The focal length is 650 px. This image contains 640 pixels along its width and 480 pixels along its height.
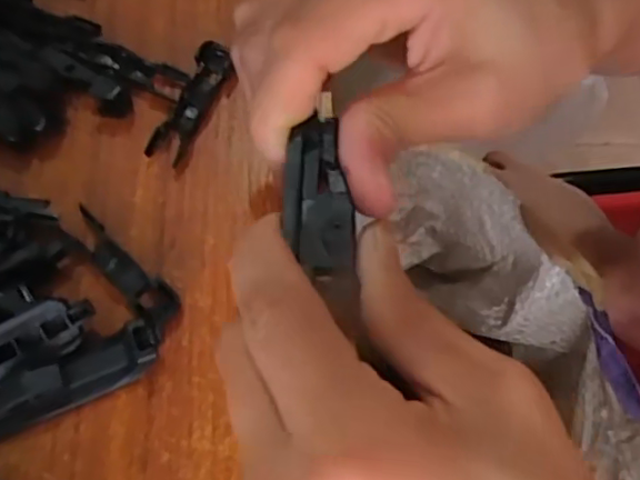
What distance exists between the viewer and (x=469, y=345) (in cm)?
14.6

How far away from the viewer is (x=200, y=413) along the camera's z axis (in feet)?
0.728

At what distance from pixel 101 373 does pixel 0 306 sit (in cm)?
4.0

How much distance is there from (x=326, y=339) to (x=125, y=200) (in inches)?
5.70

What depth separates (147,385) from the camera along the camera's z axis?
22.5cm

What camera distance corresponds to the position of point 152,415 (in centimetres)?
22.1

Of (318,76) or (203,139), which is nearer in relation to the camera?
(318,76)

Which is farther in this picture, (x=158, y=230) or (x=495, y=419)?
(x=158, y=230)

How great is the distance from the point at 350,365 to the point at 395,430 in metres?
0.018

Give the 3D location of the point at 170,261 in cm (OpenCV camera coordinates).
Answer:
(-5.5, 0.8, 24.0)

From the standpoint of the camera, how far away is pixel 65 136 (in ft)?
0.853

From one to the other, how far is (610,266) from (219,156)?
0.796 feet

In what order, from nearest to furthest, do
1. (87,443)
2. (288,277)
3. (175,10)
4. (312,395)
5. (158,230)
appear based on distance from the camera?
(312,395) → (288,277) → (87,443) → (158,230) → (175,10)

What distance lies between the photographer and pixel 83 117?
0.263m

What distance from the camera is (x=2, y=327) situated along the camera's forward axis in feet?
0.704

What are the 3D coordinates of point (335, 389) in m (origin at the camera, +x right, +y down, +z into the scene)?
(0.003, 0.027, 0.120)

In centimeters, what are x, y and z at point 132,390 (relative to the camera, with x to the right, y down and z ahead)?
(-6.4, 5.1, 22.3)

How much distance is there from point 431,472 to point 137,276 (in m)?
0.155

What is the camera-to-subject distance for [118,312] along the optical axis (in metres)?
0.235

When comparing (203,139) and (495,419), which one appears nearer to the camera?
(495,419)

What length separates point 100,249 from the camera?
240 millimetres

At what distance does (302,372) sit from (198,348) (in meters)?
0.113

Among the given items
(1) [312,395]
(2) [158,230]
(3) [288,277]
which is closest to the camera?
(1) [312,395]
